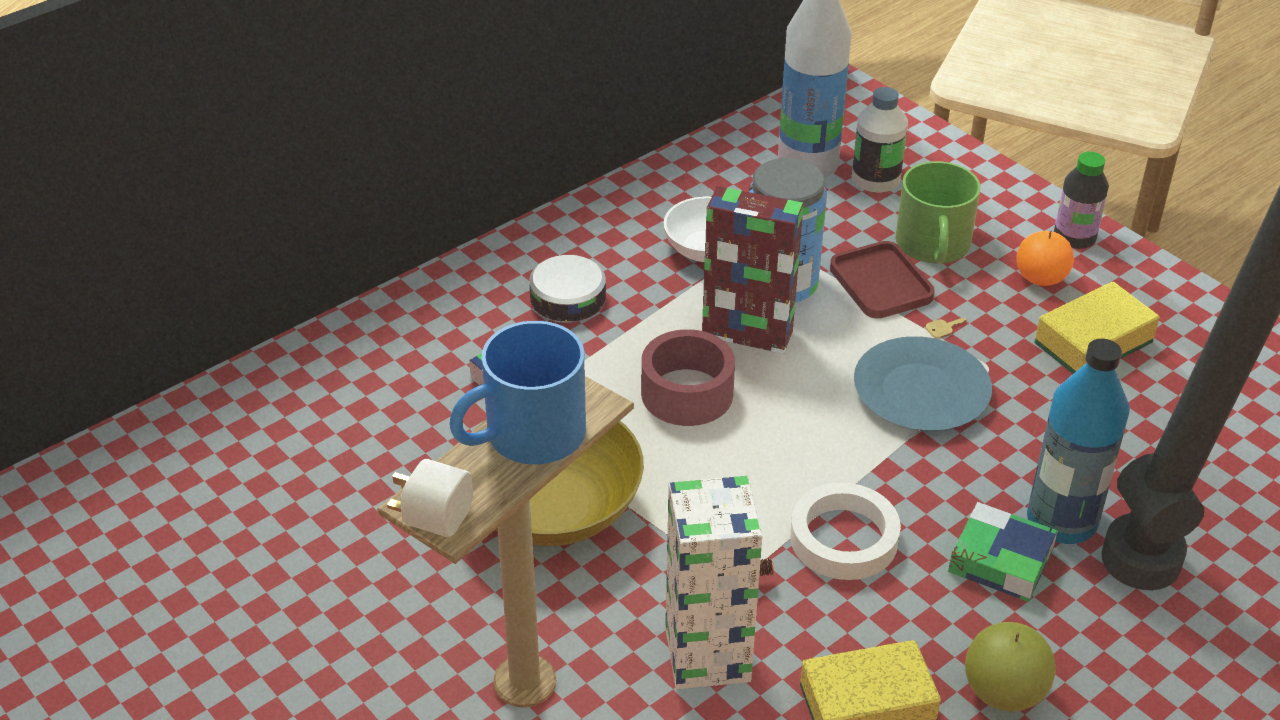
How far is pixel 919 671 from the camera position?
151.3 cm

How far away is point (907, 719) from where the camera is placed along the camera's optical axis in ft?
4.920

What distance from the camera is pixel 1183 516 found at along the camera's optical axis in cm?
156.9

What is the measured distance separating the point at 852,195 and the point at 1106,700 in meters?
0.763

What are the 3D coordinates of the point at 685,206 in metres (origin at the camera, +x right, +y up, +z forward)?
(0.053, 0.180, 2.018)

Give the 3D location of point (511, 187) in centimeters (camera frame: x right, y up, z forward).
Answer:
(-15.7, 21.1, 210.5)

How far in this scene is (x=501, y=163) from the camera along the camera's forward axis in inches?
81.53

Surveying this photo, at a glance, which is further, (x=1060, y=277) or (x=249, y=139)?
(x=1060, y=277)

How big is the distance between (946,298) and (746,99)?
0.512 metres

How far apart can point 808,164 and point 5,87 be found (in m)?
0.824

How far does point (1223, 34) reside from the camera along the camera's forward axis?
4.040 m

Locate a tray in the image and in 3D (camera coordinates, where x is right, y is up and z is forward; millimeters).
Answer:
(882, 279), at (277, 92, 1963)

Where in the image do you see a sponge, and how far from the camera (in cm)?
[1093,322], 185.6 cm

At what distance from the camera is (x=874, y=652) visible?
1.529 m

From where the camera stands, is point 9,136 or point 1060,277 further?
point 1060,277

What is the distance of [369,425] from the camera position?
179.0 cm

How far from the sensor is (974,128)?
3504 mm

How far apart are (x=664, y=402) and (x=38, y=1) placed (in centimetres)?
103.1

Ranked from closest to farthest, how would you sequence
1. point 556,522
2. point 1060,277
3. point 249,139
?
1. point 556,522
2. point 249,139
3. point 1060,277
